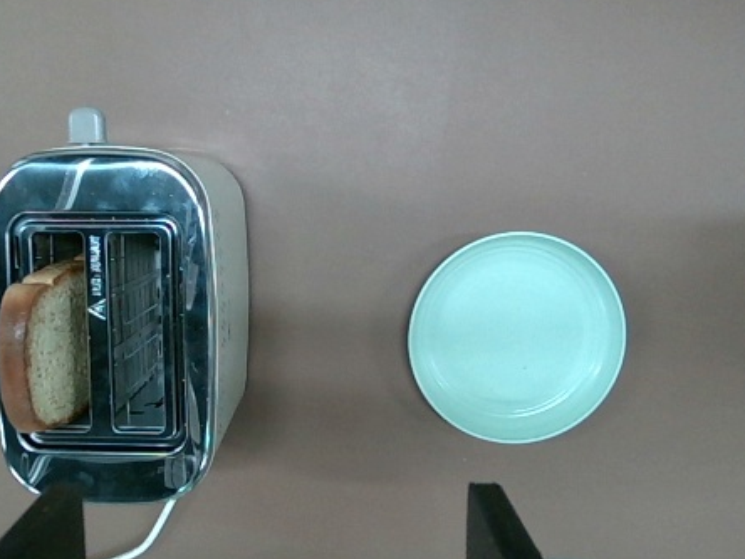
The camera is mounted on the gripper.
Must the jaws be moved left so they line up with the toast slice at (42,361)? yes
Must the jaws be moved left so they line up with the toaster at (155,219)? yes
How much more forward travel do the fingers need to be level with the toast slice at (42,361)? approx. 25 cm
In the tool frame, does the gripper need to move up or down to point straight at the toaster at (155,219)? up
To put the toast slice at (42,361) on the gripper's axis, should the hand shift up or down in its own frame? down
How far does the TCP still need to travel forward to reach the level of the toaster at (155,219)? approx. 27 cm
